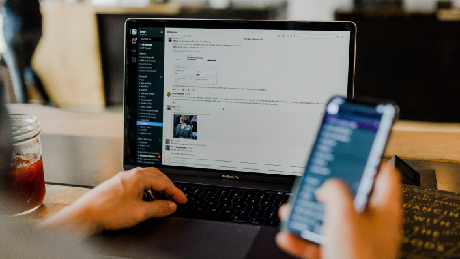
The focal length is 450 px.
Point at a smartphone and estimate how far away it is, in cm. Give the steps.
Pixel: (341, 159)
Opposite edges: (296, 233), (377, 99)
Apparent span = sqrt((377 - 296)^2 + (233 - 99)^2) = 157 px
Real span: about 14.4 cm
Depth = focal length * real span / apparent span = 450 * 14.4 / 157 = 41.3 cm
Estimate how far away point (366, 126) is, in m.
0.410
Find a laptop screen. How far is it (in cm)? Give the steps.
Pixel: (230, 92)
Opposite edges: (126, 106), (351, 78)
Apparent span = sqrt((351 - 126)^2 + (106 - 78)^2) = 227 px
Real span: about 30.6 cm
Depth = focal length * real span / apparent span = 450 * 30.6 / 227 = 60.7 cm
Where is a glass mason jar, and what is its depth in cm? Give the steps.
Pixel: (25, 166)
Opposite edges: (25, 115), (25, 213)
Apparent span = 213 - 115 = 98 px
Real span: about 12.0 cm
Depth = focal length * real span / apparent span = 450 * 12.0 / 98 = 55.1 cm
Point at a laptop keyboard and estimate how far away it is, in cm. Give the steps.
Pixel: (231, 205)
Opposite edges: (178, 205), (285, 202)
Apparent span = sqrt((285 - 178)^2 + (205 - 202)^2) = 107 px
Real span: about 13.2 cm
Depth = focal length * real span / apparent span = 450 * 13.2 / 107 = 55.5 cm
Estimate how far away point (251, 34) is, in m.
0.598
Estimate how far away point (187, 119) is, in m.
0.619
